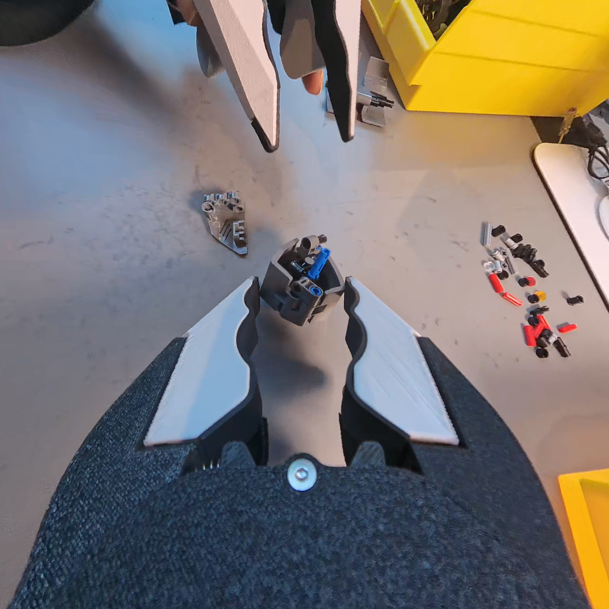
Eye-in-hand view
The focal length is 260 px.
> Along the viewing direction, how far away is the spot at x=535, y=402? Reply in plain English.
0.189 m or so.
> Along the viewing direction, how far away is the spot at x=104, y=170? Reply in plain English.
0.164 m or so.
> Along the viewing direction, how far away is the spot at x=307, y=254? Reply in plain English.
0.140 m or so.
